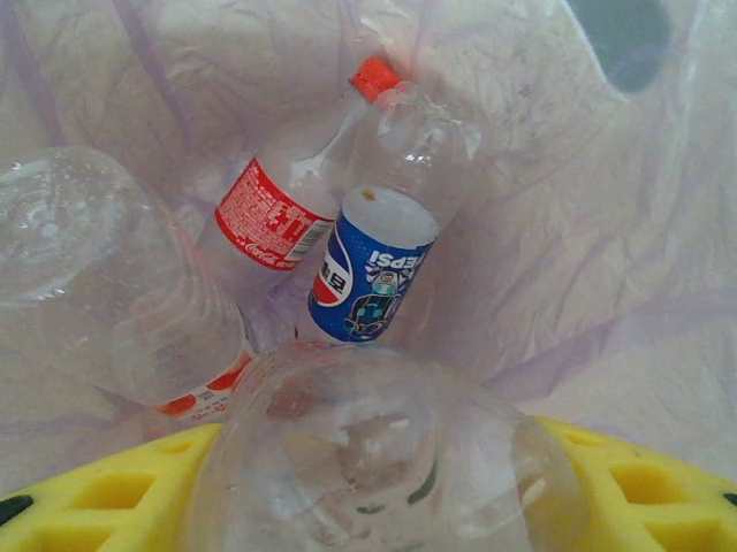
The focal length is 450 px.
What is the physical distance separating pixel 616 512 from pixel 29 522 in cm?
7.7

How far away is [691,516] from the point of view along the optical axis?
5.8 centimetres

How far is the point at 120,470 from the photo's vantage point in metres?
0.072

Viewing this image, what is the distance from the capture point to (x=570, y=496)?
69 mm

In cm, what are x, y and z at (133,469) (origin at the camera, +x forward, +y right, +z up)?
(7.2, -3.8, -3.1)

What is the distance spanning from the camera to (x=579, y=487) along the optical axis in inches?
2.65

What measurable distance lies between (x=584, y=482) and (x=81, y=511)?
0.072m

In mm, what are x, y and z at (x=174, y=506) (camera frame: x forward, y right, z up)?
(67, -29, -34)

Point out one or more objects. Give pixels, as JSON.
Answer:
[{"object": "clear bottle", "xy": [380, 427]}, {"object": "red-capped Coca-Cola bottle", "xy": [278, 212]}, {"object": "Pepsi bottle", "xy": [374, 265]}]

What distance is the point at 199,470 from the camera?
0.075m

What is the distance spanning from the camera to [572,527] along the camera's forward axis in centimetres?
6.9

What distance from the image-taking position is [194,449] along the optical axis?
0.079 metres

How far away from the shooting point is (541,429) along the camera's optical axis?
8.5cm
